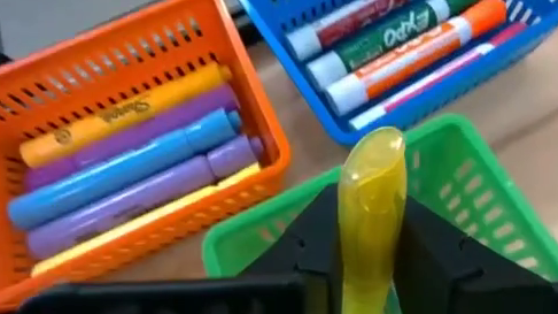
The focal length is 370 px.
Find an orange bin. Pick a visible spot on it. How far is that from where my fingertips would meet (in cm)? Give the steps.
Where the fingertips would meet: pixel (369, 204), depth ≈ 11.0 cm
Orange bin: pixel (152, 47), depth ≈ 20.2 cm
Ahead = object depth - fingertip depth = 20.2 - 11.0 = 9.2 cm
Right of the fingertips ≈ -11.0 cm
Down from the fingertips ≈ -6.9 cm
Distance = √(ahead² + right² + down²) = √(9.2² + (-11.0)² + (-6.9)²) = 15.9 cm
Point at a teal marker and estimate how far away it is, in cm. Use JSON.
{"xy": [425, 14], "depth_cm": 21.9}
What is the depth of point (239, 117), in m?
0.206
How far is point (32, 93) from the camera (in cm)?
19.3
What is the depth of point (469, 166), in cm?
15.1
